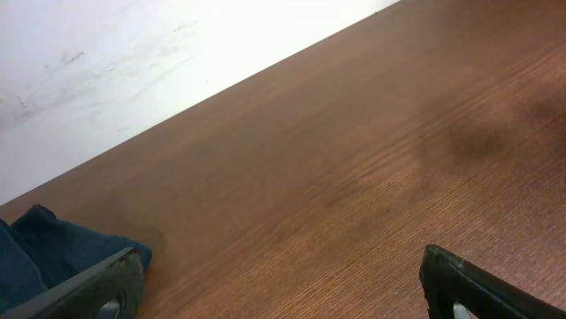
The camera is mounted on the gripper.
**Along the gripper's axis, how far is the blue cloth at (x=49, y=248) ahead of the jaws (mm)? A rough figure will do. Digits only.**
159

**Align with the blue cloth at (x=49, y=248): left or right?**
left

